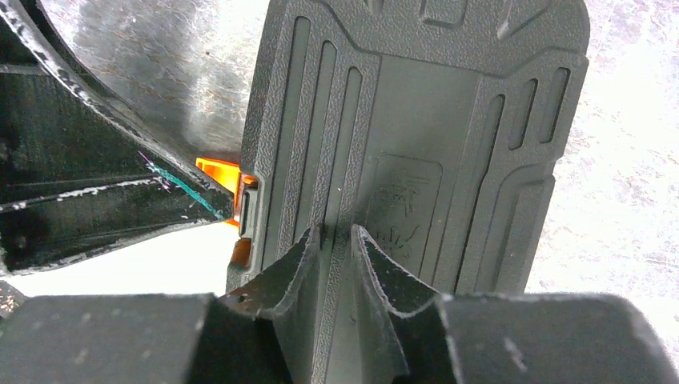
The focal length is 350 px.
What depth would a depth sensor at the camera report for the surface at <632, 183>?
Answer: 22.1 cm.
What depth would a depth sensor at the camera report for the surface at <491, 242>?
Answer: 15.1 cm.
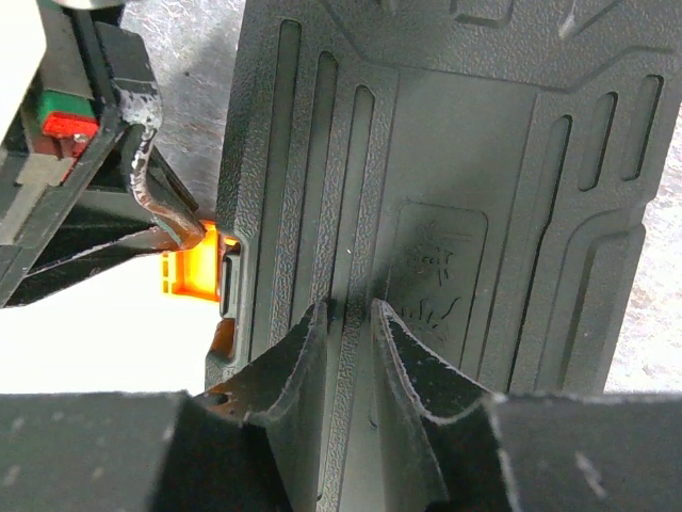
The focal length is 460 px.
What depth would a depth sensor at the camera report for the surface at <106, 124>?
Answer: 8.8 cm.
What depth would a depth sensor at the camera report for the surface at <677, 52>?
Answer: 13.0 cm.
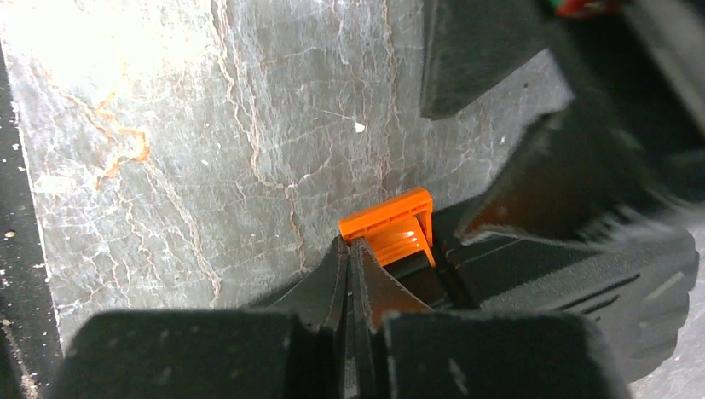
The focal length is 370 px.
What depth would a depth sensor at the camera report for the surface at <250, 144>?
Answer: 15.3 cm.
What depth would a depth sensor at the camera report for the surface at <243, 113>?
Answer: 14.6 cm.
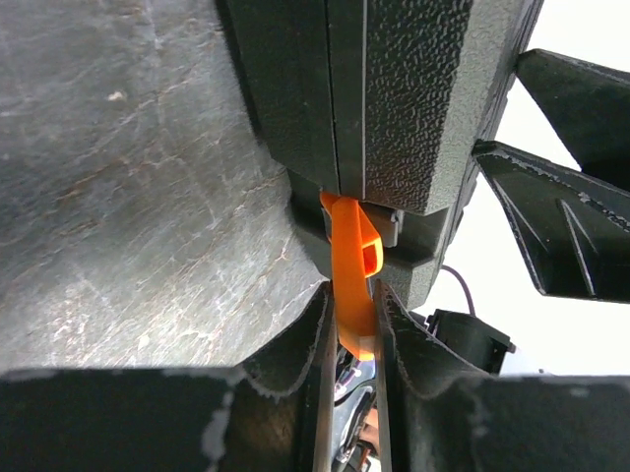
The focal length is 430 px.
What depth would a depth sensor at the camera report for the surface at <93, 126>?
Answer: 8.9 cm.
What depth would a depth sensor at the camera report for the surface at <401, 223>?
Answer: 15.0 cm.
